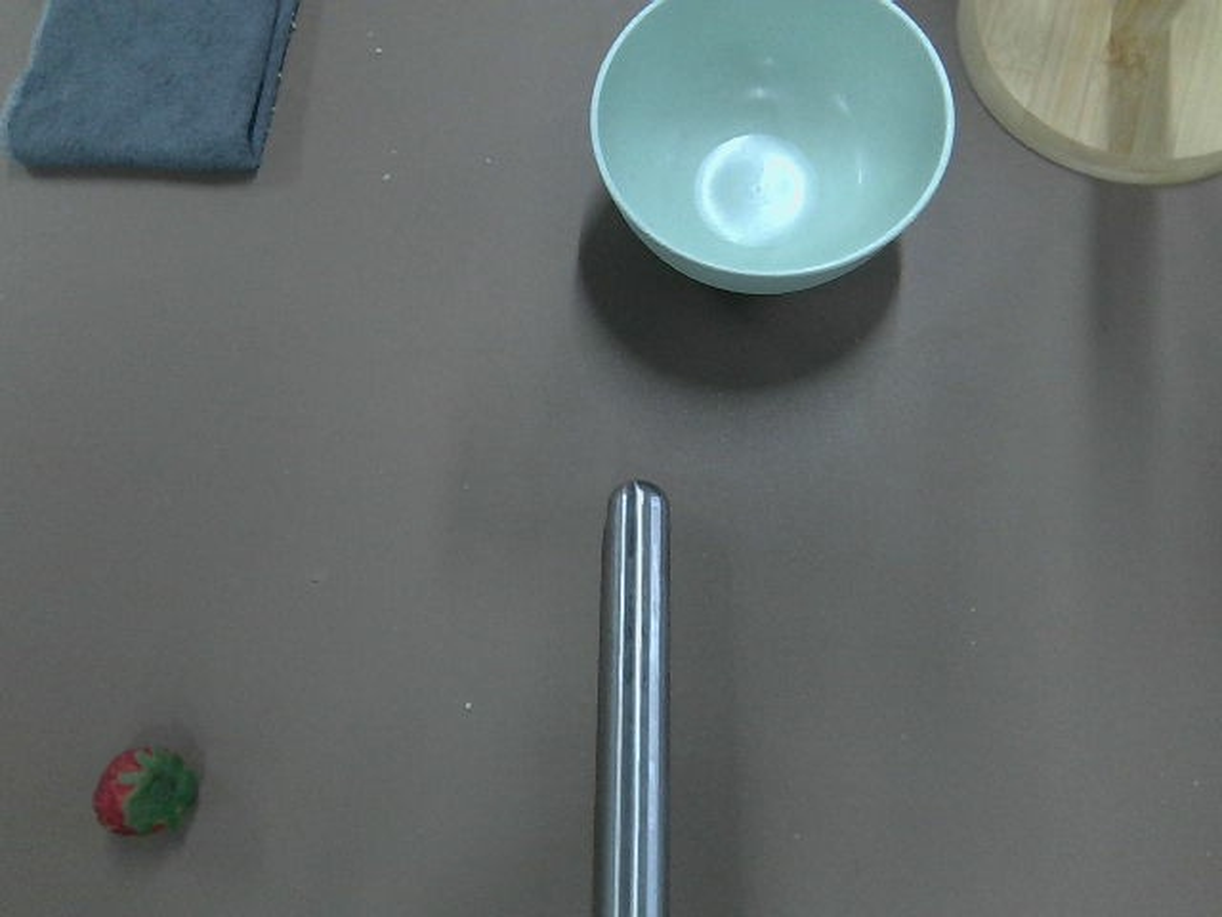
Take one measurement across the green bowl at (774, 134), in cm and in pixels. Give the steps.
Actual size ~ 13.0 cm
Opposite edges: (594, 146), (949, 146)
Size in the image = 949 - 594 = 355 px
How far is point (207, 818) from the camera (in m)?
0.33
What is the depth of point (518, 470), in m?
0.36
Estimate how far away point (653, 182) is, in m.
0.36
